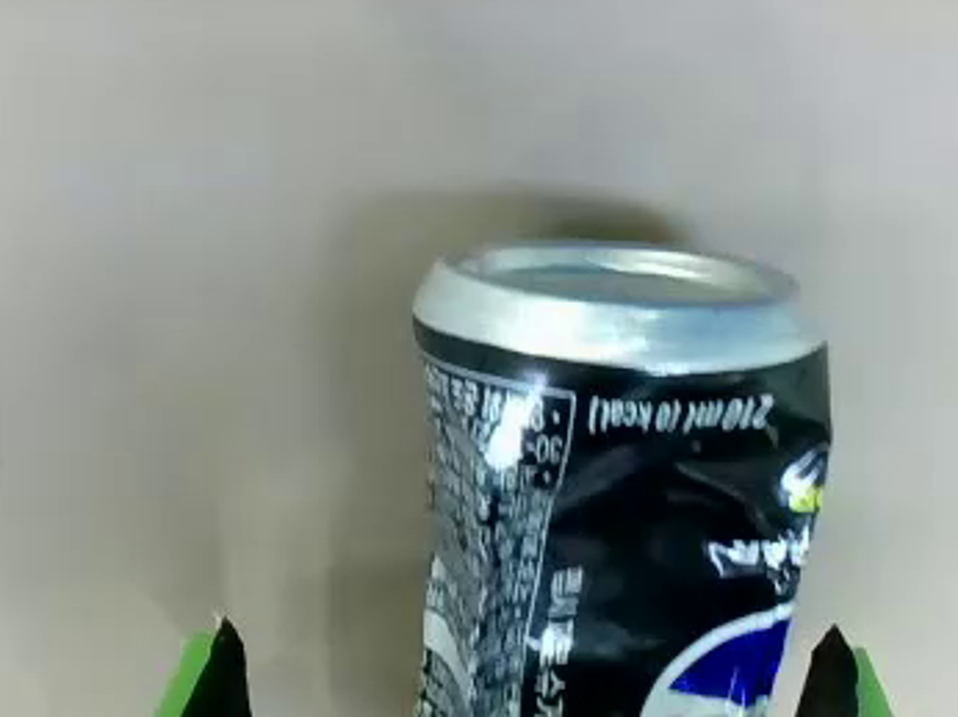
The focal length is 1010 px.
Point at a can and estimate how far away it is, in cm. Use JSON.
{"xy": [627, 394], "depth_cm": 10.7}
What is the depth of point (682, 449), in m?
0.110
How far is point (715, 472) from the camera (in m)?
0.111
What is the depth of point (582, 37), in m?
0.137
